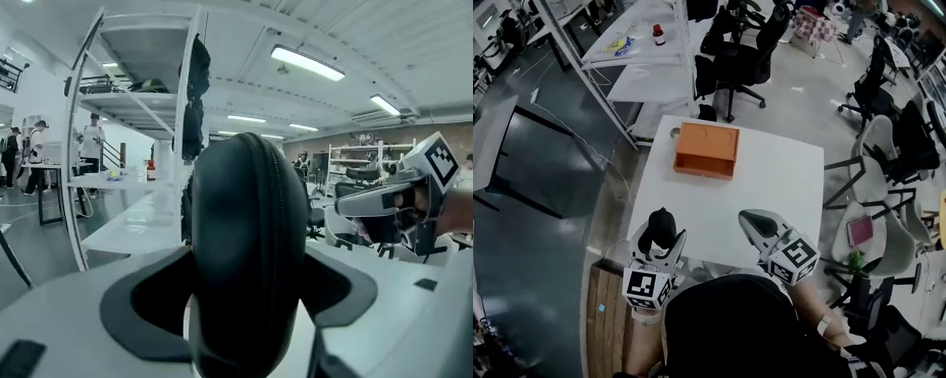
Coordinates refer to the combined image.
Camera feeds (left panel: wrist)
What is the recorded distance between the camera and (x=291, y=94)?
322.4 centimetres

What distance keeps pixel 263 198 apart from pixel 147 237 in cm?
103.7

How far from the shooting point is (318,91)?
110.90 inches

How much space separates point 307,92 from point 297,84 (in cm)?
48.7

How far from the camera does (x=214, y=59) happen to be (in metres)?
2.064

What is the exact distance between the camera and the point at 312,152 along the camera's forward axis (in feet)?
16.817

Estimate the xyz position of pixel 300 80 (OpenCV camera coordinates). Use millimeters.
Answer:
(1309, -2178, 2536)

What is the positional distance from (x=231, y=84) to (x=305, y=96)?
189.4 centimetres

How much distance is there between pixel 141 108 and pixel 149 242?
791 millimetres

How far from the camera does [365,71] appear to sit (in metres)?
1.671

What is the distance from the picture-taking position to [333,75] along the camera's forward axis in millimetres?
1690

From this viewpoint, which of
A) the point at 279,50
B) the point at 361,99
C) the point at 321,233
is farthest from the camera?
the point at 361,99

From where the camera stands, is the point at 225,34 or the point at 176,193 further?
the point at 225,34

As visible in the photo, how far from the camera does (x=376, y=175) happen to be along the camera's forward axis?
115.1 cm

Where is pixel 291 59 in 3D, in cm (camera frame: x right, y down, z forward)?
(71.8, -164.3, 149.7)

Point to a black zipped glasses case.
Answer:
(246, 261)

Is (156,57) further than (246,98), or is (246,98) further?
(246,98)

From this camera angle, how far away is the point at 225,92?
10.954ft
